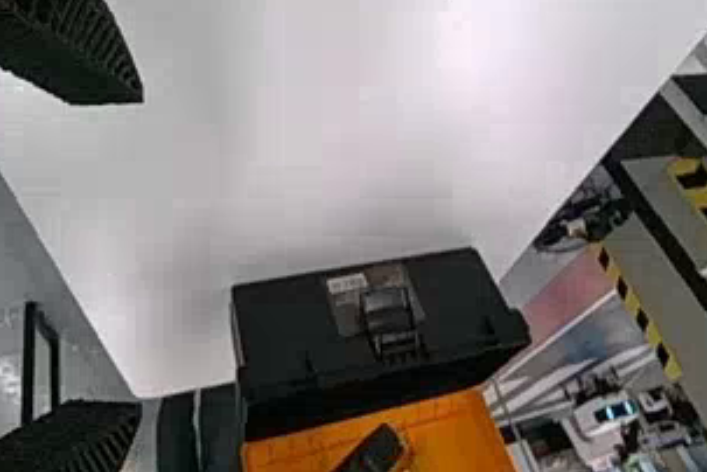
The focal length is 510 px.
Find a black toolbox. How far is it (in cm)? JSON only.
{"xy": [369, 337], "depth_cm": 57.0}
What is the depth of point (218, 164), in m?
0.422
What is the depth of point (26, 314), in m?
1.789
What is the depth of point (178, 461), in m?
1.986
